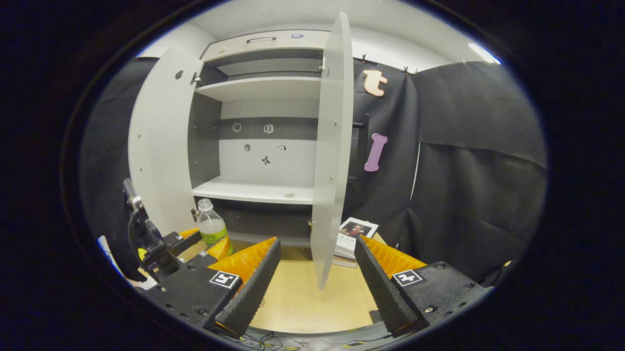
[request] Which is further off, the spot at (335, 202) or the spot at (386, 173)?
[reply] The spot at (386, 173).
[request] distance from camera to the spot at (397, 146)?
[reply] 96.1 centimeters.
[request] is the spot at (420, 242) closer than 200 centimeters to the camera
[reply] Yes.
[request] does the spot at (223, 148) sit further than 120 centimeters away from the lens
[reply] No.
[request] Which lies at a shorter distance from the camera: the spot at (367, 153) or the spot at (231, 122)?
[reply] The spot at (231, 122).
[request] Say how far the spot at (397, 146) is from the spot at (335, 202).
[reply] 96.8 centimeters.
